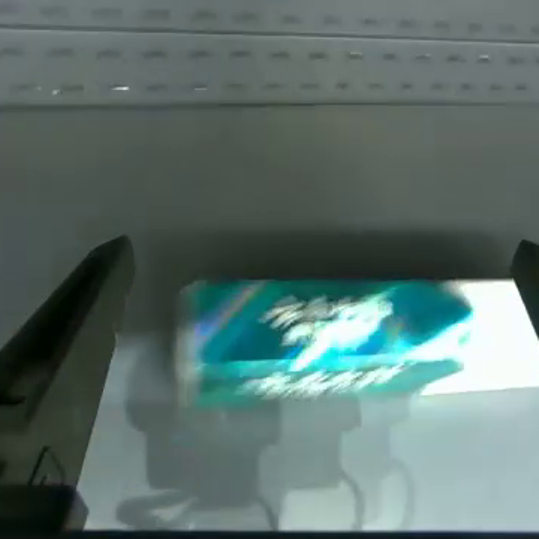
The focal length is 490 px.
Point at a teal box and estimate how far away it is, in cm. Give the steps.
Location: (282, 339)
Edges: (178, 343), (468, 334)
Size in pixels = sqrt((468 - 178)^2 + (343 - 334)^2) = 290 px
Real size: about 12.1 cm
Depth = focal length * real size / size in pixels = 490 * 12.1 / 290 = 20.4 cm
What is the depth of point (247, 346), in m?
0.192
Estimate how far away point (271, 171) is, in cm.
31.3
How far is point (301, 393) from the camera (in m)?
0.231
